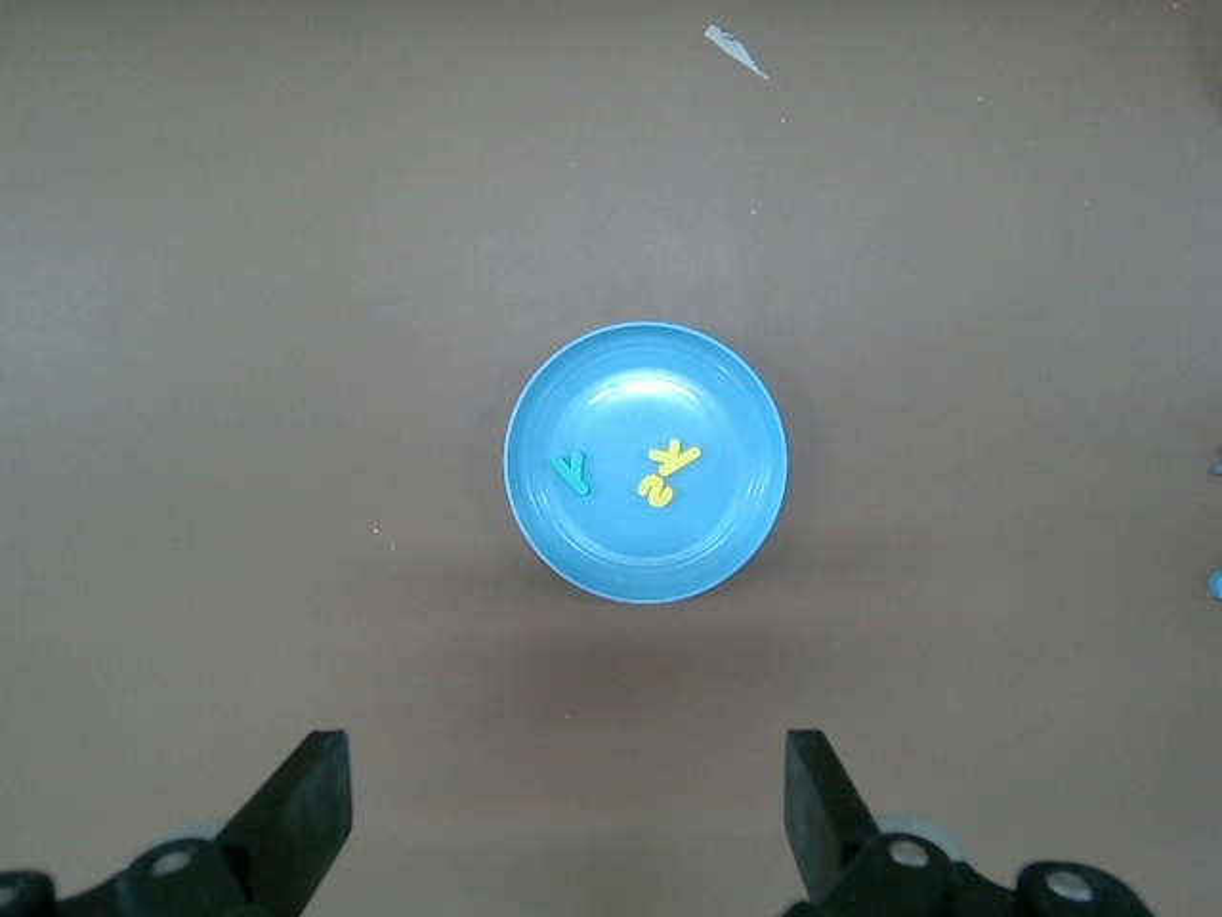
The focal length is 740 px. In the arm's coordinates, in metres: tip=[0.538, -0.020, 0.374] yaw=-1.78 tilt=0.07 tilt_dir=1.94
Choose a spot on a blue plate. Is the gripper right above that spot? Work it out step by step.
Blue plate: at (646, 459)
Where the gripper would land: (633, 487)
Error right in the image ≈ 0.010 m
Error up in the image ≈ 0.021 m
Image right, in the arm's axes = (cos(yaw), sin(yaw)) = (cos(-1.78), sin(-1.78)) = (-0.208, -0.978)
Image up, in the arm's axes = (-sin(yaw), cos(yaw)) = (0.978, -0.208)
Move = error right · image right + error up · image up = 0.010 · (-0.208, -0.978) + 0.021 · (0.978, -0.208) = (0.018, -0.014) m
Target = tip + move = (0.538, -0.020) + (0.018, -0.014) = (0.556, -0.034) m
Distance to move = √(0.018² + (-0.014)²) = 0.023 m
Lined up (within 0.02 m)? 0.023 ≥ 0.02, so no
